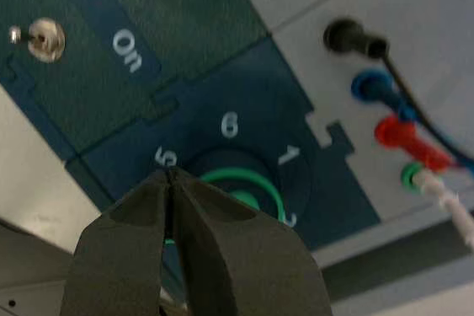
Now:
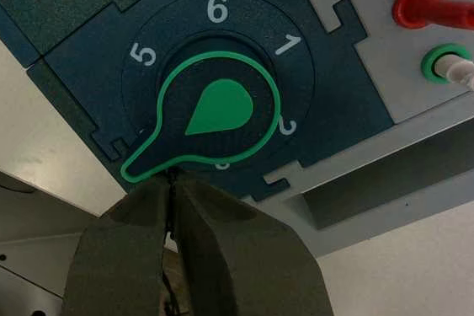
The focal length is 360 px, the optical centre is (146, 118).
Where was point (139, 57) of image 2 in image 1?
[162, 160]
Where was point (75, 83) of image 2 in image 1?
[106, 178]
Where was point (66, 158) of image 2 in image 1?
[84, 219]
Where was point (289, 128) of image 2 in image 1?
[291, 220]
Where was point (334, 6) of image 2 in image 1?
[327, 128]
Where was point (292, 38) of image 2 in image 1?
[292, 148]
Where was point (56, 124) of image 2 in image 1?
[76, 188]
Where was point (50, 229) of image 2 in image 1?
[59, 275]
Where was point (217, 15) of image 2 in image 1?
[229, 130]
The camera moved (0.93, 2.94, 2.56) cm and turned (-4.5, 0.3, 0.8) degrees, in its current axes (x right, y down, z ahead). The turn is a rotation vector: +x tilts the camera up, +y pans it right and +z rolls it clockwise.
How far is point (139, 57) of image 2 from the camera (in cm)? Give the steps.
Match in image 1: (162, 160)
Lens distortion: small
Corrected for the turn = (162, 160) rotated by (4.5, -0.3, -0.8) degrees = (160, 131)
Shift in y = 131 - 57 = 74 px
Pixels from centre = 131 - 118 = 13 px
Depth = (focal length * move down - pixels from centre * move ahead) / shift = (360 * 2.94 - 13 * 2.56) / 74 = (1058.4 - 33.28) / 74 = 1025.12 / 74 = 13.9 cm
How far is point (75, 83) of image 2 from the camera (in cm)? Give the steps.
Match in image 1: (106, 178)
Lens distortion: small
Corrected for the turn = (106, 178) rotated by (4.5, -0.3, -0.8) degrees = (105, 150)
Shift in y = 150 - 83 = 67 px
Pixels from centre = 150 - 118 = 32 px
Depth = (focal length * move down - pixels from centre * move ahead) / shift = (360 * 2.94 - 32 * 2.56) / 67 = (1058.4 - 81.92) / 67 = 976.48 / 67 = 14.6 cm
